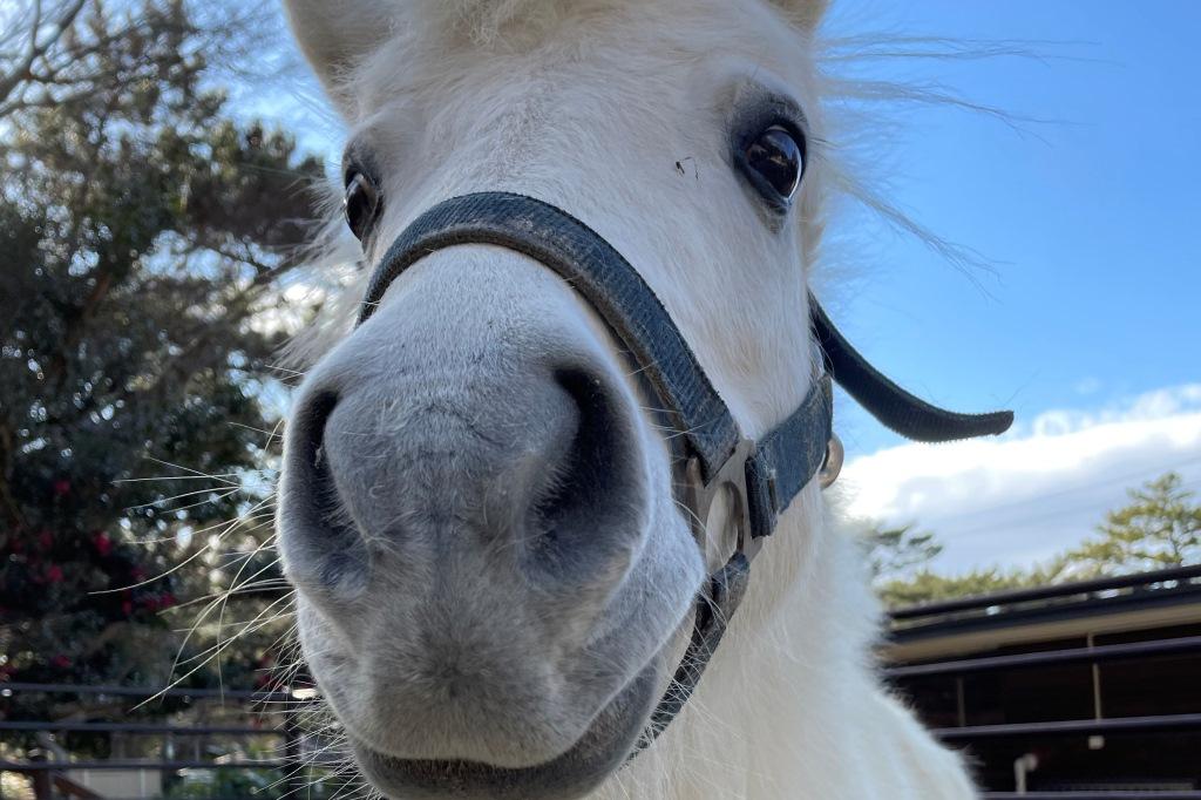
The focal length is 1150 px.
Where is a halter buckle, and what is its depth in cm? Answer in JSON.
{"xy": [734, 499], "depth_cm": 48.0}
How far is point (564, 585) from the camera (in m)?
0.346
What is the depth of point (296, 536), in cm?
35.9
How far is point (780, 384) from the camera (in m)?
0.540
